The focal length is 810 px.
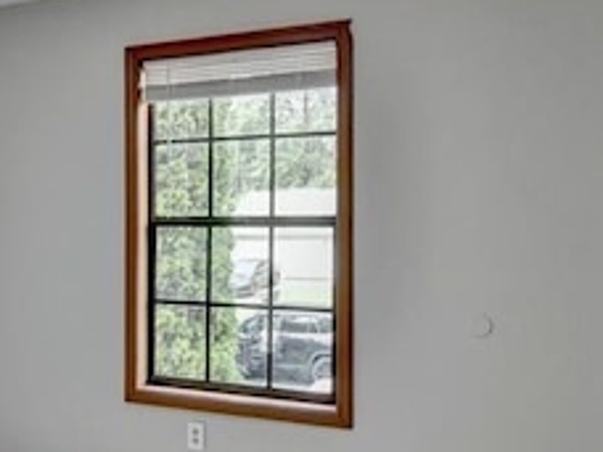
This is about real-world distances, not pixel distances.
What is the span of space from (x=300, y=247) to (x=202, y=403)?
2.63ft

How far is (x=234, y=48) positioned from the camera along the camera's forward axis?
349 cm

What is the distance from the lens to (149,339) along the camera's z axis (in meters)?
3.77

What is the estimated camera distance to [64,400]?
3.78 m

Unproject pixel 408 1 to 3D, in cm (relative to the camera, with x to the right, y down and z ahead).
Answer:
(39, -88, 329)

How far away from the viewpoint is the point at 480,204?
322cm

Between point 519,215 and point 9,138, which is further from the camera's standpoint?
point 9,138

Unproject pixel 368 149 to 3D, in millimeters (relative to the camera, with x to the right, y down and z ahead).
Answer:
(241, -304, 3314)

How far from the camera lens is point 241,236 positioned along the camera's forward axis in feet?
11.9

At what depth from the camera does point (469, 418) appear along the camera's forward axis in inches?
128

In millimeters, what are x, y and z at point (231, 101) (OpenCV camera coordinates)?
(-326, -558, 3641)

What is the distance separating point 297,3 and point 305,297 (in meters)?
1.23

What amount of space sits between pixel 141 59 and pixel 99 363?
1436 millimetres

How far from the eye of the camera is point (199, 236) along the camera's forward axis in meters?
3.69

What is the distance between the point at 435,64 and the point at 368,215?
0.63 metres

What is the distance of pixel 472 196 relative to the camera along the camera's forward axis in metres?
3.23

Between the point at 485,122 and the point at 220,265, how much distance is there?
1.25 m

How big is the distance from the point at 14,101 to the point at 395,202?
1.92m

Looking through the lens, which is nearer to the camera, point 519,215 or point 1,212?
point 519,215

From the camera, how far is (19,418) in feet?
12.6
